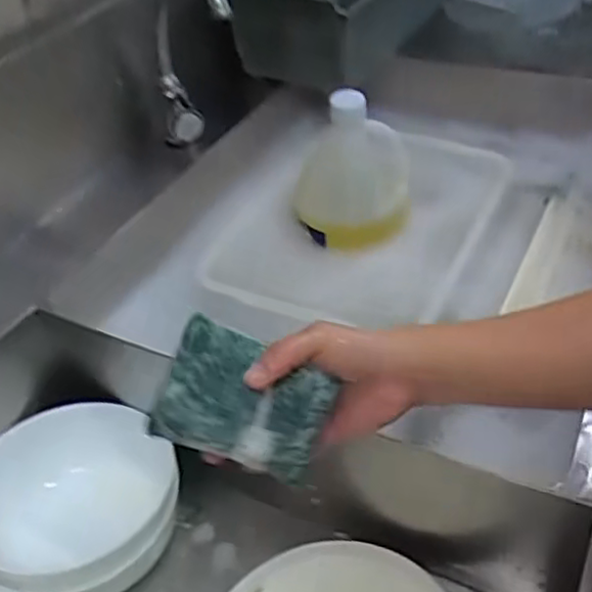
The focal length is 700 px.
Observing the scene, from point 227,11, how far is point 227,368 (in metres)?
0.367

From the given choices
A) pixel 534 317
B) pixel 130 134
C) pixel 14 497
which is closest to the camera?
pixel 534 317

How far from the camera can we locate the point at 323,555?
0.643m

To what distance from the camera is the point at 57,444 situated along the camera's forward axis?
2.361 ft

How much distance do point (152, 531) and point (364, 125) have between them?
0.481 meters

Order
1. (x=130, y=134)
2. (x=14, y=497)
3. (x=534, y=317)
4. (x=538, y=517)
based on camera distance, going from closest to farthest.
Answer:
(x=534, y=317), (x=538, y=517), (x=14, y=497), (x=130, y=134)

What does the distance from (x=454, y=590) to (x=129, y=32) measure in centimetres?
64.9

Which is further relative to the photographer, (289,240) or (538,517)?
(289,240)

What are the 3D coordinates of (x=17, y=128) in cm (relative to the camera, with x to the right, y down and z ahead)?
(-30.4, -18.5, 78.6)

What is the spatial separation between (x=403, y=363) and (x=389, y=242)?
408 mm

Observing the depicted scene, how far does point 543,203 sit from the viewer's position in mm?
870

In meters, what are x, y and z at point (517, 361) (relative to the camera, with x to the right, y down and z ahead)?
(0.133, 0.039, 0.410)

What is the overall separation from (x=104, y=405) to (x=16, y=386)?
3.30 inches

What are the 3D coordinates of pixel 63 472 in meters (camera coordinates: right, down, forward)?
(-0.229, 0.175, 0.720)

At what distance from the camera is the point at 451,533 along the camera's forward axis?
0.618 m

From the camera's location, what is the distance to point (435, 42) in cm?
110.8

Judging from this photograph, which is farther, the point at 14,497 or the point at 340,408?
the point at 14,497

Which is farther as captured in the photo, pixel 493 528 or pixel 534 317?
pixel 493 528

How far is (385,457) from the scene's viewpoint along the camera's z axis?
608mm

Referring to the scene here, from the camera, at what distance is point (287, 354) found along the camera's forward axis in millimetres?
423

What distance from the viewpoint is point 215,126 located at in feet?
3.038

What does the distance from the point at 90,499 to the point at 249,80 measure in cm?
55.1

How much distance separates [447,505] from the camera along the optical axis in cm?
61.3
